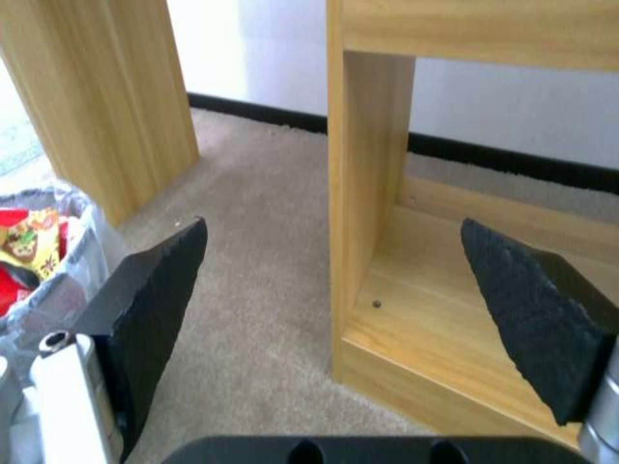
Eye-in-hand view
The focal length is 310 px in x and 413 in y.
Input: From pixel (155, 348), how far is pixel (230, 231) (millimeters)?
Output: 719 mm.
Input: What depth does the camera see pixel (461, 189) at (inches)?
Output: 25.7 in.
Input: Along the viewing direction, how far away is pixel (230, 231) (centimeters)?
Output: 78.6 cm.
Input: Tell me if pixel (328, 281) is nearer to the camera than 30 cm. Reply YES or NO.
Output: NO.
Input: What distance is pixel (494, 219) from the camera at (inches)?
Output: 23.2 in.
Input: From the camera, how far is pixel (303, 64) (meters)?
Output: 1.004 m.
